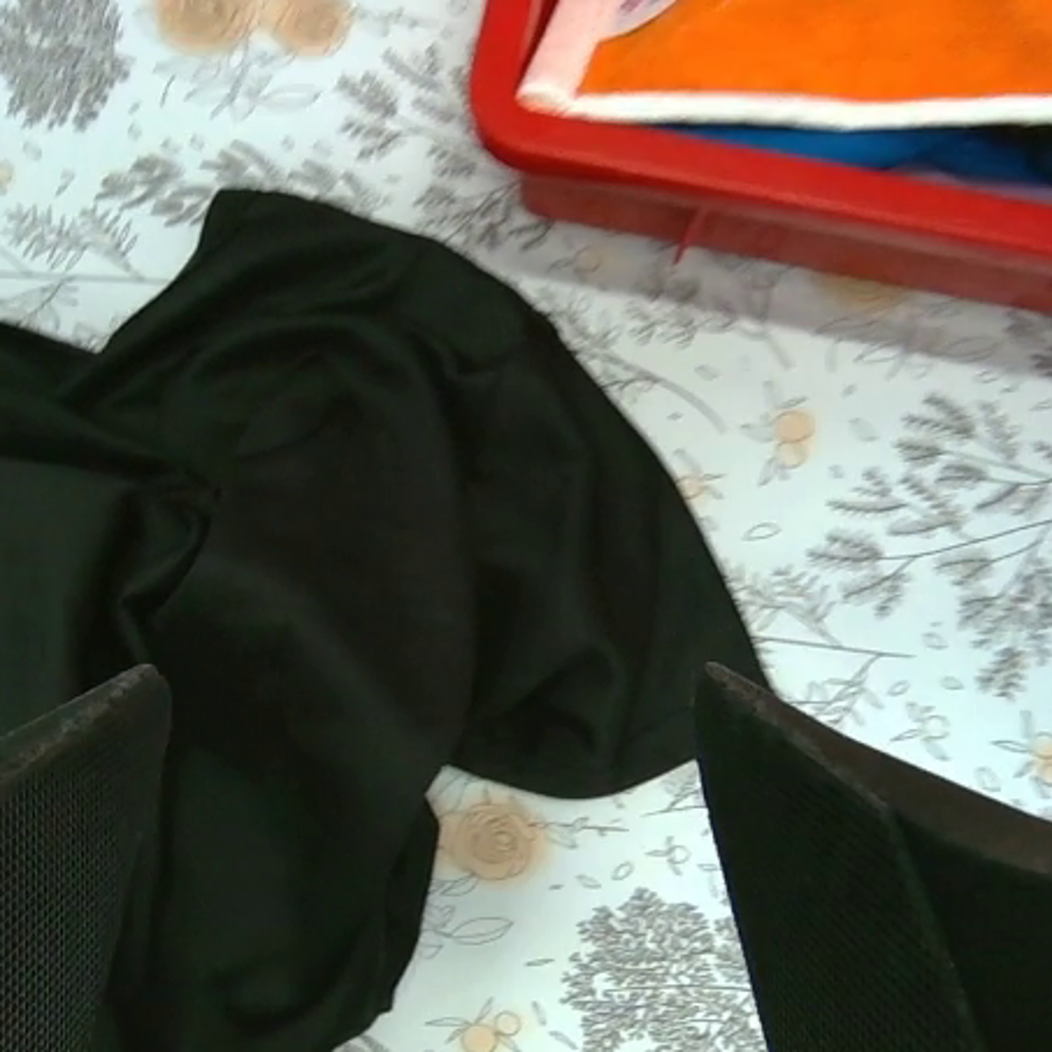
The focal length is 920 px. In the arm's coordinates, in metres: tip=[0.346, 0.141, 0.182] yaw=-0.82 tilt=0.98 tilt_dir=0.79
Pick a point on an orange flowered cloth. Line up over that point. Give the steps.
Orange flowered cloth: pixel (830, 63)
Where the gripper would land: (459, 677)
Gap right in the picture ≈ 0.103 m
Gap up in the picture ≈ 0.164 m
Picture right, in the arm's axes = (cos(yaw), sin(yaw)) = (cos(-0.82), sin(-0.82)) = (0.682, -0.731)
Picture up, in the arm's axes = (-sin(yaw), cos(yaw)) = (0.731, 0.682)
Move = gap right × picture right + gap up × picture up = 0.103 × (0.682, -0.731) + 0.164 × (0.731, 0.682) = (0.190, 0.037) m
New position = tip + move = (0.346, 0.141) + (0.190, 0.037) = (0.536, 0.178) m
Distance to move = √(0.190² + 0.037²) = 0.194 m
Lined up to begin with (within 0.02 m)? 0.194 ≥ 0.02, so no
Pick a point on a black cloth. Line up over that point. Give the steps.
Black cloth: pixel (333, 488)
Where the gripper would land: (459, 677)
Gap right in the picture ≈ -0.040 m
Gap up in the picture ≈ 0.059 m
Picture right, in the arm's axes = (cos(yaw), sin(yaw)) = (cos(-0.82), sin(-0.82)) = (0.682, -0.731)
Picture up, in the arm's axes = (-sin(yaw), cos(yaw)) = (0.731, 0.682)
Move = gap right × picture right + gap up × picture up = -0.040 × (0.682, -0.731) + 0.059 × (0.731, 0.682) = (0.016, 0.069) m
New position = tip + move = (0.346, 0.141) + (0.016, 0.069) = (0.362, 0.210) m
Distance to move = √(0.016² + 0.069²) = 0.071 m
Lined up to begin with (within 0.02 m)? 0.071 ≥ 0.02, so no
